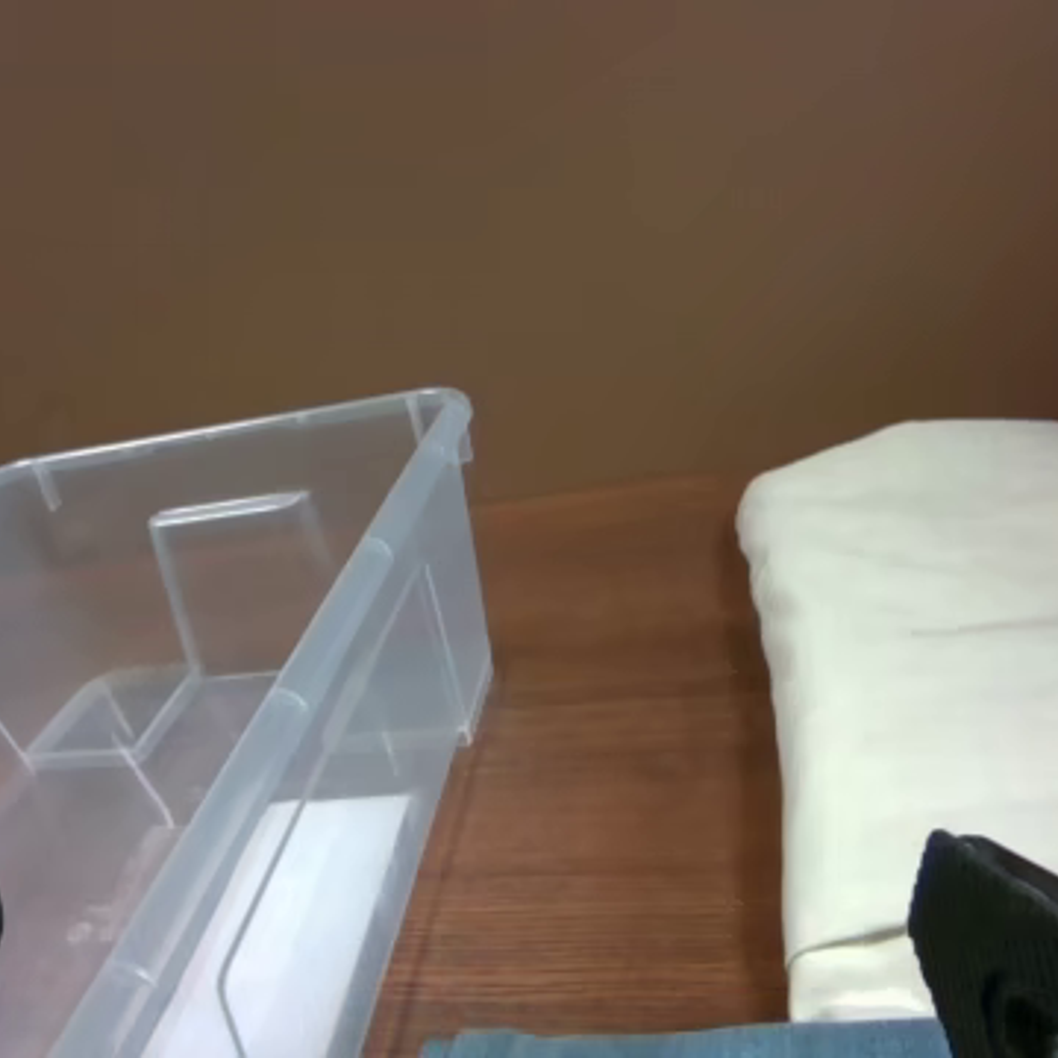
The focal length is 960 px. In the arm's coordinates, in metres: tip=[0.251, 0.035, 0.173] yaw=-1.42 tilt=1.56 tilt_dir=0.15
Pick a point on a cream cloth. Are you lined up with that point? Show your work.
Cream cloth: pixel (1047, 692)
Where the gripper would land if lowered straight down: below the picture
Gap right in the picture ~ 0.154 m
Gap up in the picture ~ 0.185 m
Picture right, in the arm's axes = (cos(yaw), sin(yaw)) = (cos(-1.42), sin(-1.42)) = (0.150, -0.989)
Picture up, in the arm's axes = (-sin(yaw), cos(yaw)) = (0.989, 0.150)
Move = gap right * picture right + gap up * picture up = 0.154 * (0.150, -0.989) + 0.185 * (0.989, 0.150) = (0.206, -0.125) m
New position = tip + move = (0.251, 0.035) + (0.206, -0.125) = (0.457, -0.090) m
Distance to move = sqrt(0.206**2 + (-0.125)**2) = 0.241 m
Lined up (within 0.02 m)? 0.241 >= 0.02, so no
